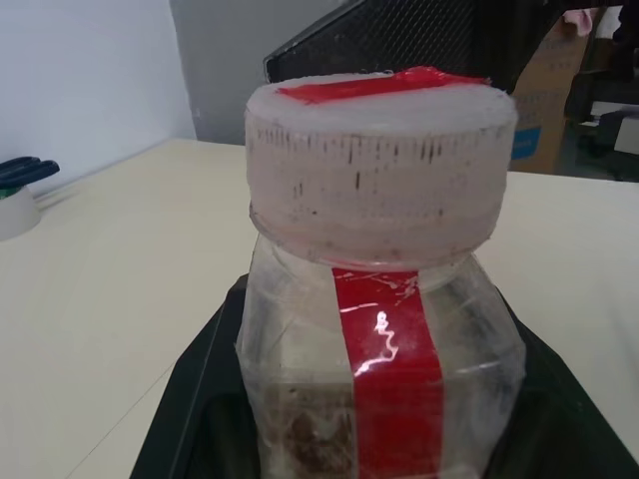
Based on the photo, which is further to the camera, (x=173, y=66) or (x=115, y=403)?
(x=173, y=66)

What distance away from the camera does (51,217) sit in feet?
1.594

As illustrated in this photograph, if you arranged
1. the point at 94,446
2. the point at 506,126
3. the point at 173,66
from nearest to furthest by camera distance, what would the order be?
the point at 506,126, the point at 94,446, the point at 173,66

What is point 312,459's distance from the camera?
6.1 cm

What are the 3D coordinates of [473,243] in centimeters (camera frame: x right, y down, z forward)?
(2.4, 0.0, 6.2)

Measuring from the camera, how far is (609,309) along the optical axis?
0.293 metres

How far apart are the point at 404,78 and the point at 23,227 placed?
20.70 inches

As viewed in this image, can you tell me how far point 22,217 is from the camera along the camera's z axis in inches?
17.92

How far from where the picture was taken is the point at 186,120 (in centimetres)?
80.6

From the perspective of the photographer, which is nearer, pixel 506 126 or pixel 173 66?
pixel 506 126

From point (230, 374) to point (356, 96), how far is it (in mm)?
48

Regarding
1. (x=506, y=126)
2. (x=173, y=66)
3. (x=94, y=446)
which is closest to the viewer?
(x=506, y=126)

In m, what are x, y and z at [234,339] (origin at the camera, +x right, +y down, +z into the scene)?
(-0.014, 0.017, 0.067)

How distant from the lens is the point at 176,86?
0.774m

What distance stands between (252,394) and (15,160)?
0.591 m

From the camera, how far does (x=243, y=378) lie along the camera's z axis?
61 millimetres

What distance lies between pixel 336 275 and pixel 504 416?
0.035 meters

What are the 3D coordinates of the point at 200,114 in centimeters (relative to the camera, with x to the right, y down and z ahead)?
(-24.3, -26.0, 80.3)

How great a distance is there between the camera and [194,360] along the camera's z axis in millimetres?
67

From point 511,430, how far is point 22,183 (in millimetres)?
575

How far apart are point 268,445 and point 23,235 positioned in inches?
20.02

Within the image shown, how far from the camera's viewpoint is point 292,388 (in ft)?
0.188
